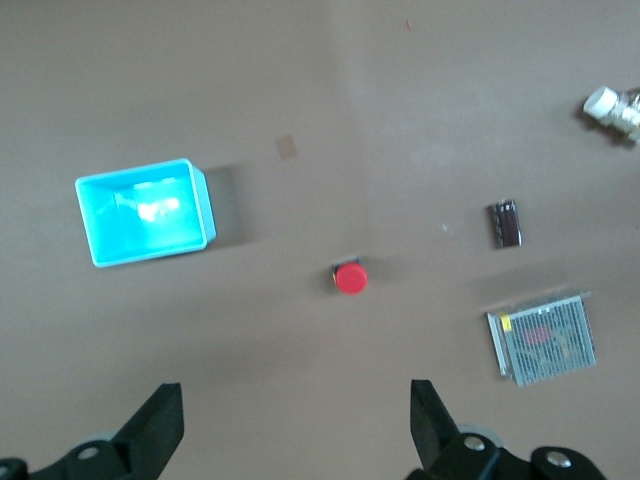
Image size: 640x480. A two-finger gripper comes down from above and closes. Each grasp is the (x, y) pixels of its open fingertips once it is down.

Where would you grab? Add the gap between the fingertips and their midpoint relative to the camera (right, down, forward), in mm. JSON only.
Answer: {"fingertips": [[487, 228], [521, 220]], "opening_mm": 48, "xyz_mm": [251, -28, 535]}

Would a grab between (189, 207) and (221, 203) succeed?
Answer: Yes

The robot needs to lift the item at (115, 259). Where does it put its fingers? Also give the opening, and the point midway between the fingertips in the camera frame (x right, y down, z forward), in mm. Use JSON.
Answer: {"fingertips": [[143, 163], [147, 184]], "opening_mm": 28, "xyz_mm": [-230, -91, 500]}

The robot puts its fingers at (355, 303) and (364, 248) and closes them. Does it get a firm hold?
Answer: Yes

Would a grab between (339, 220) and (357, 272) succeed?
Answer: No

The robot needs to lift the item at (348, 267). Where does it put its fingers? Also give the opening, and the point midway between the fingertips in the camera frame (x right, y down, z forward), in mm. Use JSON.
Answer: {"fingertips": [[328, 282], [370, 267]], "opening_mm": 59, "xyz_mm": [34, 40, 503]}

